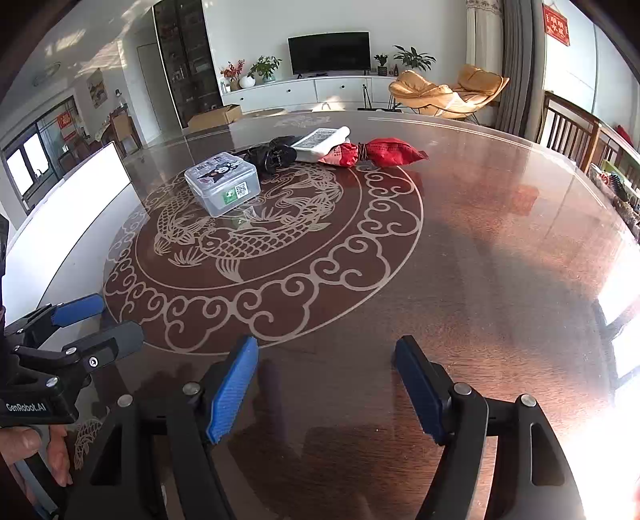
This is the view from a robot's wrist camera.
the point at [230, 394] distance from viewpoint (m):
0.080
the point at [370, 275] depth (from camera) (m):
0.159
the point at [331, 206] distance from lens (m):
0.212
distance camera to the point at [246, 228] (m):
0.204
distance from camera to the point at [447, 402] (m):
0.067
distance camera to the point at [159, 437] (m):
0.097
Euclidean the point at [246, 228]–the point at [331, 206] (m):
0.077
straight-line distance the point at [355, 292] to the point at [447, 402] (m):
0.093
